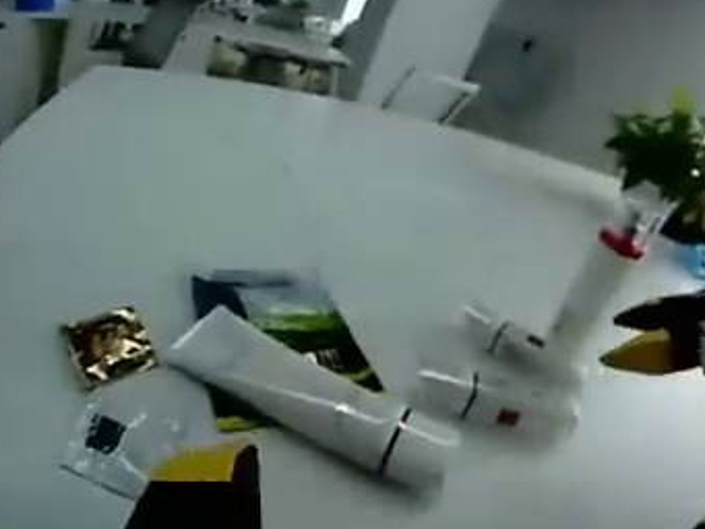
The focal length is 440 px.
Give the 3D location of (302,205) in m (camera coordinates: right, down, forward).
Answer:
(-0.061, -0.068, 0.515)

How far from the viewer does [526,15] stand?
298.7 cm

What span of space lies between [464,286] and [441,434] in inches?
9.28

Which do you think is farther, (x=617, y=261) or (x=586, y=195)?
(x=586, y=195)

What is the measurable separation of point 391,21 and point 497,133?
4.331 feet

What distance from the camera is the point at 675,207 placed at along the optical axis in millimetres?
875

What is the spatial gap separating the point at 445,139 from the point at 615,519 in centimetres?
102.1

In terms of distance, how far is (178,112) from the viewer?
2.296 ft

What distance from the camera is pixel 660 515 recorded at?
0.217 m

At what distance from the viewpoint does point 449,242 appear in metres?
0.532

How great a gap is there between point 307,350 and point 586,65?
3.085 m

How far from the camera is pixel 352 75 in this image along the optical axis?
111.86 inches

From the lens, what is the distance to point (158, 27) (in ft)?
5.579

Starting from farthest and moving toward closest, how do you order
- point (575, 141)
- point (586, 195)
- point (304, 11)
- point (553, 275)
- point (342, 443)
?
point (304, 11)
point (575, 141)
point (586, 195)
point (553, 275)
point (342, 443)

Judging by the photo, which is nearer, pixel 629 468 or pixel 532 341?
pixel 629 468

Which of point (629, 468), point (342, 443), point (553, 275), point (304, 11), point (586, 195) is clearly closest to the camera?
point (342, 443)

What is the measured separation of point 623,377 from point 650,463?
0.120m

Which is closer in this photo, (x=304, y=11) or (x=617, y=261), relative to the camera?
(x=617, y=261)

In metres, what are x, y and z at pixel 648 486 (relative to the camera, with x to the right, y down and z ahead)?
(0.208, 0.174, 0.242)

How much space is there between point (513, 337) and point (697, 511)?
21.7 cm

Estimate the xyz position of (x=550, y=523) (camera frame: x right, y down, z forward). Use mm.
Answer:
(109, 162, 213)

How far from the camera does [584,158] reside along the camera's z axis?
8.419 feet

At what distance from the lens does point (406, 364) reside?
12.71 inches
